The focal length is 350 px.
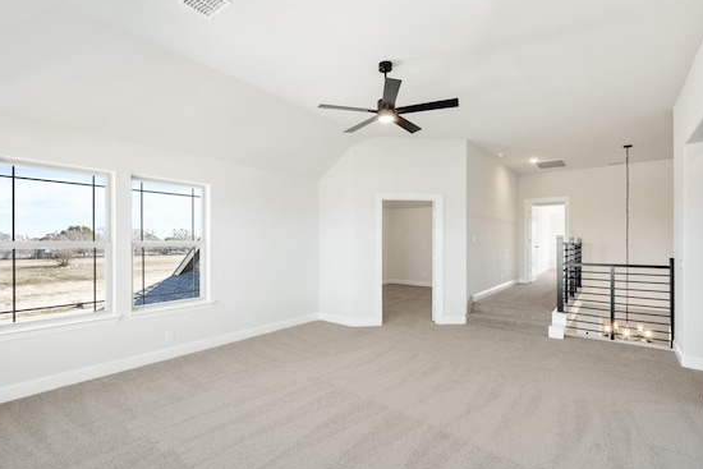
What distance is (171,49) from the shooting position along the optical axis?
2976mm

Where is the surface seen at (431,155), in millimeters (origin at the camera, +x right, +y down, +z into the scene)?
(1248, -1234, 5599)

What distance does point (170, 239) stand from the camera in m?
4.21

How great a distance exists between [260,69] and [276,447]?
10.3 ft

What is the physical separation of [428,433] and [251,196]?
3694 mm

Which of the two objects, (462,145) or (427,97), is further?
(462,145)

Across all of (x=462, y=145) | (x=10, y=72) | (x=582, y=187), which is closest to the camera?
(x=10, y=72)

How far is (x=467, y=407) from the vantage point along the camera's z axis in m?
2.80

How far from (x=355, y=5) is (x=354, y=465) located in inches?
116

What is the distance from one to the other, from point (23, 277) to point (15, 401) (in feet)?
3.51

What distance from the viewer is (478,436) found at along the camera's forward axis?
2.37m

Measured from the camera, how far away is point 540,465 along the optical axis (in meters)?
2.05

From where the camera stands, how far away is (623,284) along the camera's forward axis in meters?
7.37

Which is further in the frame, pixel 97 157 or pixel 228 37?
pixel 97 157

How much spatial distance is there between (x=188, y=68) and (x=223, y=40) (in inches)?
23.0

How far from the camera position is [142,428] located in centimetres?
248

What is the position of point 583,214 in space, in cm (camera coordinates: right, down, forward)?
(503, -43, 775)

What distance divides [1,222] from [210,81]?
7.25 feet

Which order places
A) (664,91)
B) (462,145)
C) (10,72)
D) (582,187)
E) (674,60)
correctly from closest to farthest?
(10,72)
(674,60)
(664,91)
(462,145)
(582,187)

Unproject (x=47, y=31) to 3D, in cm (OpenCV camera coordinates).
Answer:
(-211, -141, 248)

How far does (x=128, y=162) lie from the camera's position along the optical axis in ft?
12.2

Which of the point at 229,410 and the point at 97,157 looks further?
the point at 97,157

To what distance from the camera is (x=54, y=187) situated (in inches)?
133
